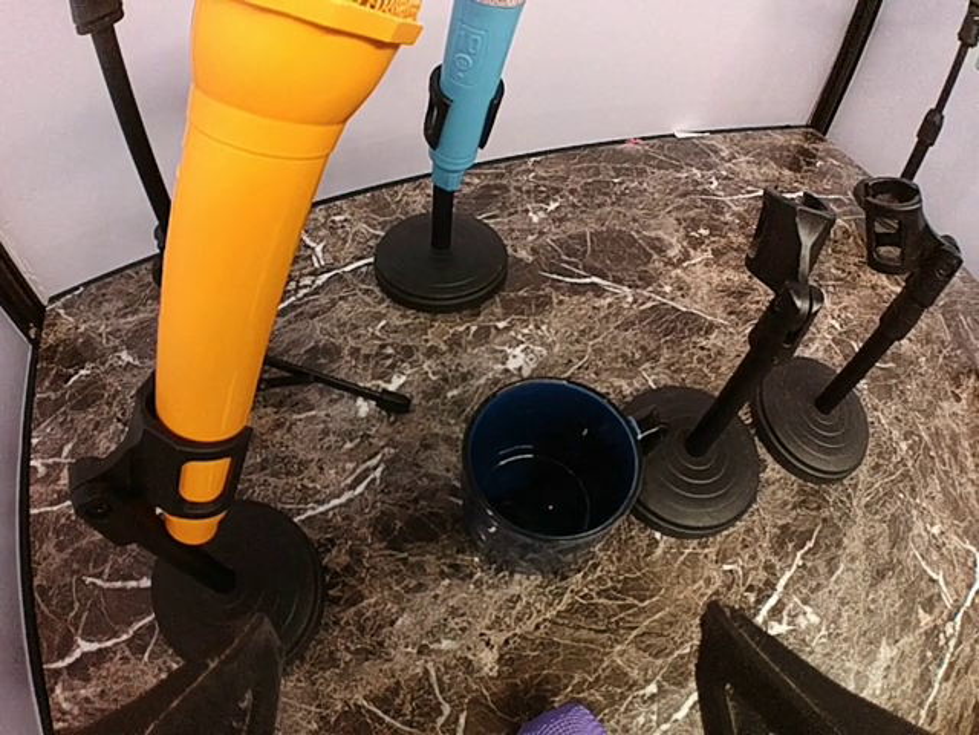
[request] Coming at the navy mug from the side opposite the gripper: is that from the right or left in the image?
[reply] Right
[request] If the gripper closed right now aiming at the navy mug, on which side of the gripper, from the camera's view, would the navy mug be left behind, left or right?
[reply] Right
